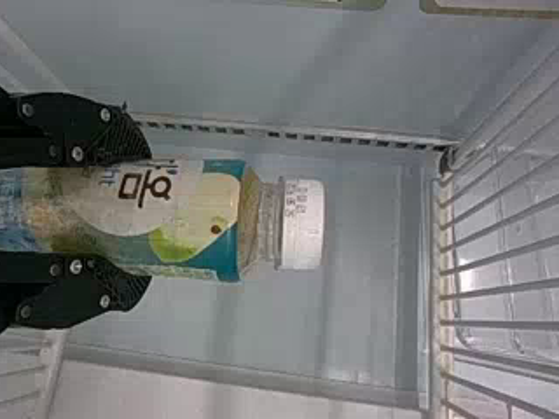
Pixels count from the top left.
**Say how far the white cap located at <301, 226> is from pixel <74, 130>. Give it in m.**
The white cap located at <301, 226> and pixel <74, 130> are 0.089 m apart.

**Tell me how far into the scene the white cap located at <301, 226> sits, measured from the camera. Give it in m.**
In this image, the depth of the white cap located at <301, 226> is roughly 0.141 m.

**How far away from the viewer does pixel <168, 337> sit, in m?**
Pixel <168, 337> appears at a camera distance of 0.299 m.

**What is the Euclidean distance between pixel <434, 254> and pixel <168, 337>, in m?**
From pixel <434, 254> to pixel <168, 337> it is 0.214 m.

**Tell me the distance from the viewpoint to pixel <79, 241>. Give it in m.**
The distance from the camera to pixel <79, 241> comes out to 0.146 m.

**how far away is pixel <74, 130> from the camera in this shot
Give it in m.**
From the viewpoint of this photo, pixel <74, 130> is 0.133 m away.

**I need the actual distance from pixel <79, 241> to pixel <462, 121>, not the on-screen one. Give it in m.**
A string stretched from pixel <79, 241> to pixel <462, 121> would measure 0.238 m.

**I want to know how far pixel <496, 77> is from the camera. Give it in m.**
The camera depth at pixel <496, 77> is 0.209 m.

